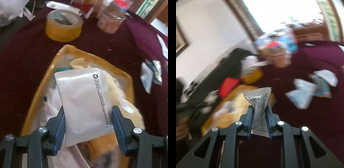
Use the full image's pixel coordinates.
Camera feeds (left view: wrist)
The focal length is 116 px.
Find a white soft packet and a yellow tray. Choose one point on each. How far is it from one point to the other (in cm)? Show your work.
White soft packet: pixel (84, 98), depth ≈ 11.1 cm
Yellow tray: pixel (91, 59), depth ≈ 27.2 cm
Difference across the image ≈ 6.5 cm
Depth difference = 27.2 − 11.1 = 16.1 cm
Distance = √(difference across the image² + depth difference²) = √(6.5² + 16.1²) = 17.4 cm
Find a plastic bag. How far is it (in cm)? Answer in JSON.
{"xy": [6, 2], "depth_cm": 50.4}
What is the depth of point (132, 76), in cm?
34.6
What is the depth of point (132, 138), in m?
0.073
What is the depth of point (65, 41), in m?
0.316
